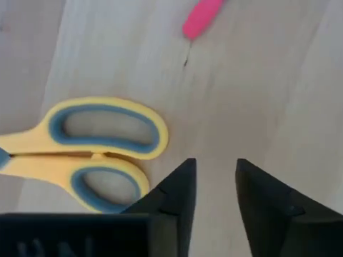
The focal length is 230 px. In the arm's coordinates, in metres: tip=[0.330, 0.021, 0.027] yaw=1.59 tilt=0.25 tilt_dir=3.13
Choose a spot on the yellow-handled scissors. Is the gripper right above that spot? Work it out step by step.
Yellow-handled scissors: at (44, 141)
Going straight down, the gripper lands at: (211, 155)
Error right in the picture ≈ -0.101 m
Error up in the picture ≈ 0.011 m
Picture right, in the arm's axes = (cos(yaw), sin(yaw)) = (cos(1.59), sin(1.59)) = (-0.019, 1.000)
Picture up, in the arm's axes = (-sin(yaw), cos(yaw)) = (-1.000, -0.019)
Move = error right × picture right + error up × picture up = -0.101 × (-0.019, 1.000) + 0.011 × (-1.000, -0.019) = (-0.009, -0.101) m
Goal = tip + move = (0.330, 0.021) + (-0.009, -0.101) = (0.321, -0.080) m
Distance to move = √((-0.009)² + (-0.101)²) = 0.101 m
Lined up (within 0.02 m)? 0.101 ≥ 0.02, so no
